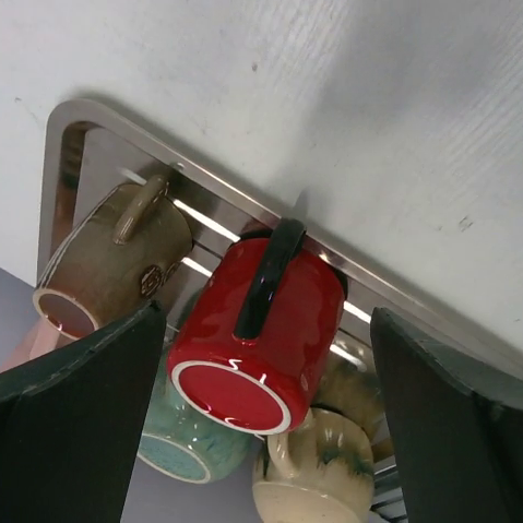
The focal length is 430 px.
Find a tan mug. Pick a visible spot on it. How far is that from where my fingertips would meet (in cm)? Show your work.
Where the fingertips would meet: pixel (265, 315), depth ~ 14.9 cm
Tan mug: pixel (115, 260), depth ~ 23.3 cm
Forward = object depth - fingertip depth = 23.3 - 14.9 = 8.4 cm
Right of the fingertips ~ -8.4 cm
Down from the fingertips ~ -2.0 cm
Total distance = sqrt(forward**2 + right**2 + down**2) = sqrt(8.4**2 + (-8.4)**2 + (-2.0)**2) = 12.0 cm
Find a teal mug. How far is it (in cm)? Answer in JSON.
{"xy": [186, 446], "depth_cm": 29.8}
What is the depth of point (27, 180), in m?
0.302
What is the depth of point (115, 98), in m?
0.236
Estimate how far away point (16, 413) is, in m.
0.069
